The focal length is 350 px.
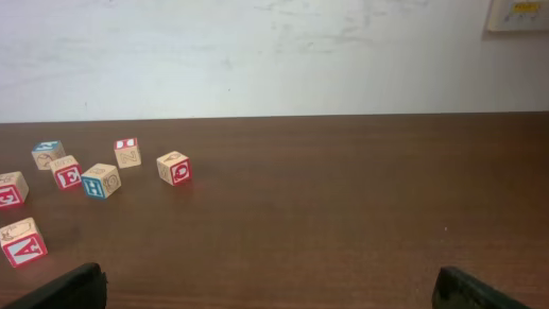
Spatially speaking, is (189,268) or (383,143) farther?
(383,143)

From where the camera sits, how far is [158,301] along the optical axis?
291 mm

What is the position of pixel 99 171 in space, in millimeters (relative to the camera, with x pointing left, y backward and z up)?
(216, -419, -21)

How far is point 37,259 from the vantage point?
0.336 m

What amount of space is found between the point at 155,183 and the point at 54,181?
14.3 cm

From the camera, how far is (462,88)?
23.68 inches

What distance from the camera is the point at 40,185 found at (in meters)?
0.450

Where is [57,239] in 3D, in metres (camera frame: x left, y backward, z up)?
(0.231, -0.360, -0.091)

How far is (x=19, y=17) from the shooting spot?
21.47 inches

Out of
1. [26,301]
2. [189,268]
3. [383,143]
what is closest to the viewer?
[26,301]

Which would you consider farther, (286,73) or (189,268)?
(286,73)

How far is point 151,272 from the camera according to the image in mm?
319

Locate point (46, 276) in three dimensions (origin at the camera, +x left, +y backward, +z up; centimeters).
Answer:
(21.5, -31.7, -11.5)

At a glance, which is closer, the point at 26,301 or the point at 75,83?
the point at 26,301

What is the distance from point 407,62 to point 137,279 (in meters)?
0.513

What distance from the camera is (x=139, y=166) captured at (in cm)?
48.8

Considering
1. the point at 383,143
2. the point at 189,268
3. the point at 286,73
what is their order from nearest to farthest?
1. the point at 189,268
2. the point at 383,143
3. the point at 286,73

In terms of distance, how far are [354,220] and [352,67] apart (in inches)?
11.96

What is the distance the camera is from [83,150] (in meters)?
0.535

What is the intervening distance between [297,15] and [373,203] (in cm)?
31.7

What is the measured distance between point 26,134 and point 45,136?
0.044m

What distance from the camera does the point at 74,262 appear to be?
331 millimetres

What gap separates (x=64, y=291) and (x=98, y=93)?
0.617m
